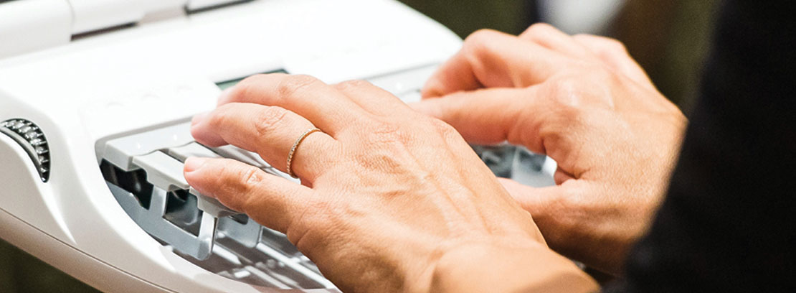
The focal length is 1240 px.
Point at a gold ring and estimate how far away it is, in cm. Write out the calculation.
Pixel: (297, 146)
Opposite edges: (287, 174), (310, 128)
Size in the image = √((310 − 287)² + (174 − 128)²) = 51 px
True size ≈ 1.8 cm
Distance from the camera = focal length × true size ÷ size in the image = 1240 × 1.8 ÷ 51 = 43.8 cm
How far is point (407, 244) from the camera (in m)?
0.417
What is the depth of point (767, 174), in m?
0.316
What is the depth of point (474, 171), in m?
0.447
